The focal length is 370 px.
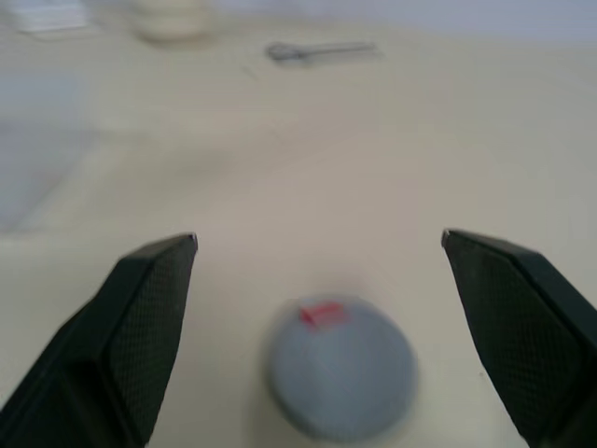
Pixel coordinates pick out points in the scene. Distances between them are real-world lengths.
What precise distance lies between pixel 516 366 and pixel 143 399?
0.07 m

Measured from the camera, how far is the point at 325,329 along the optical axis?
143 millimetres

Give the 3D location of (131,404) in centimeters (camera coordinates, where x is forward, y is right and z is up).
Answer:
(6.3, -2.8, -3.1)

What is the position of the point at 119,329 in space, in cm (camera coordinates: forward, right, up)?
(6.0, -2.8, -1.8)

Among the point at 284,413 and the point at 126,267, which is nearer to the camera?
the point at 126,267

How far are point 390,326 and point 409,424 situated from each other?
0.04 metres

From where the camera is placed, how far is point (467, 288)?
9.0 centimetres

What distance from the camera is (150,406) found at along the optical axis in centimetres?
6.9

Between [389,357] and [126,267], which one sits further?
[389,357]

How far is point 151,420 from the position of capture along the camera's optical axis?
0.07m

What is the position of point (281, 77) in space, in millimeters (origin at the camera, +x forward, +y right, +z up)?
(407, -13, 159)

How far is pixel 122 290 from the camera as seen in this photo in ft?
0.21

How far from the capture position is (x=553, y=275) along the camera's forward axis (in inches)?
2.68

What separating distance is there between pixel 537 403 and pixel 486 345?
17mm

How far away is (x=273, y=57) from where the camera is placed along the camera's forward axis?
46.4 cm

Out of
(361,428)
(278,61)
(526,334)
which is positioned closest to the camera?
(526,334)

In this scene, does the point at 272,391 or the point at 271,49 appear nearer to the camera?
the point at 272,391

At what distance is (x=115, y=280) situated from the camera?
6.7 cm

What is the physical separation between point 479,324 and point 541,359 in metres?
0.02

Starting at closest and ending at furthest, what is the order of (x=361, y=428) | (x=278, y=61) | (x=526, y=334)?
(x=526, y=334)
(x=361, y=428)
(x=278, y=61)

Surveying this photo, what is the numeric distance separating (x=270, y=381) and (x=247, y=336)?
1.9 cm

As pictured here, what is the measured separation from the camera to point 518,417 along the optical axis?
0.230ft
